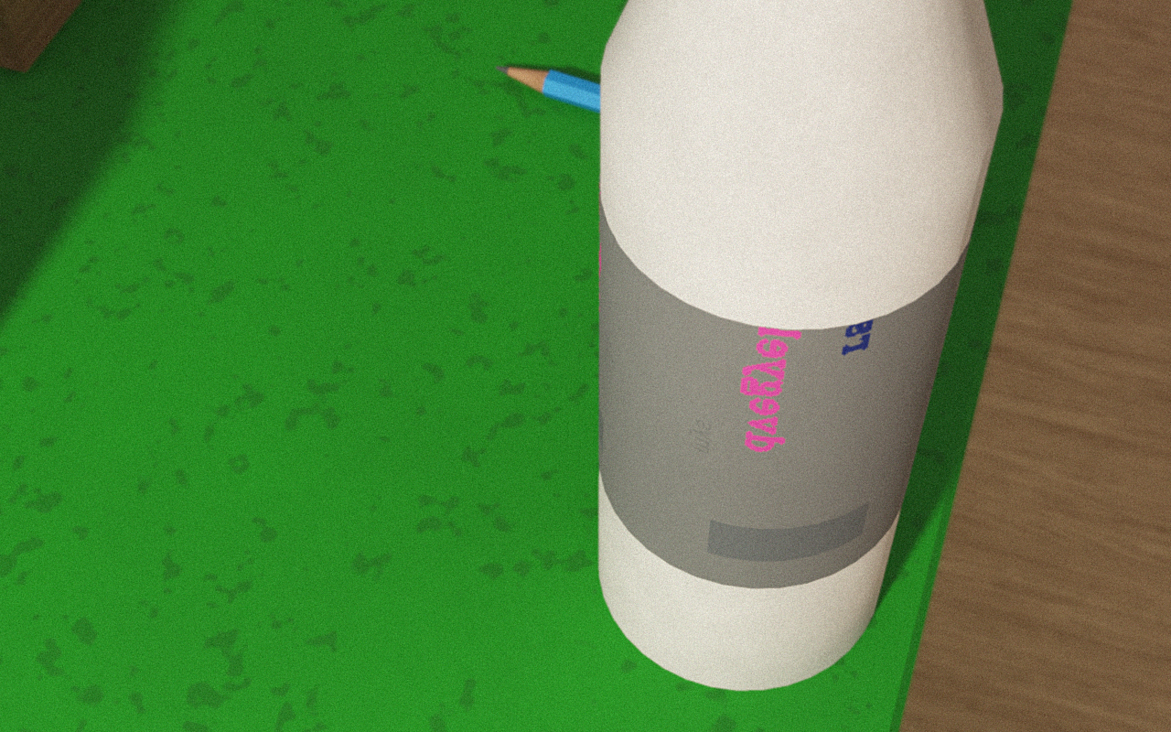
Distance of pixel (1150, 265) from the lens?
About 125.1 centimeters.
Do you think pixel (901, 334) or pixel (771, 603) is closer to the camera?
Pixel (901, 334).
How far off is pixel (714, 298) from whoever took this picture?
About 25.5 centimeters.
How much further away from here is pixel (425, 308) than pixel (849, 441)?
About 12.7 centimeters.
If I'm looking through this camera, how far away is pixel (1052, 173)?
About 131.0 centimeters.
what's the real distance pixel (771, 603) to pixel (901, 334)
About 7.5 centimeters.
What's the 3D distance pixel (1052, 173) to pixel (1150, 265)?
About 11.0 centimeters.
